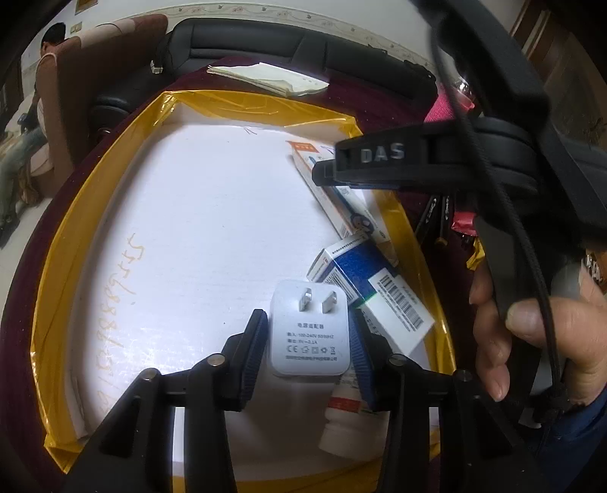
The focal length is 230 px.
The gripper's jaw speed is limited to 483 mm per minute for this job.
Compute the norm of the vector from the surface at (297, 113) to the white charger at (308, 334). [cm] Roughly is fine.
Answer:
23 cm
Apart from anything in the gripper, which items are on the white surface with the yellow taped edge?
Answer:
Two small boxes and a white bottle
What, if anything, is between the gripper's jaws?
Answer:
A white two-pronged power adapter is between the jaws.
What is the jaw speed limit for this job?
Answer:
The jaw speed limit is 483 mm per minute.
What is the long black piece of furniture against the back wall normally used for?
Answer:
It is normally used for sitting on.
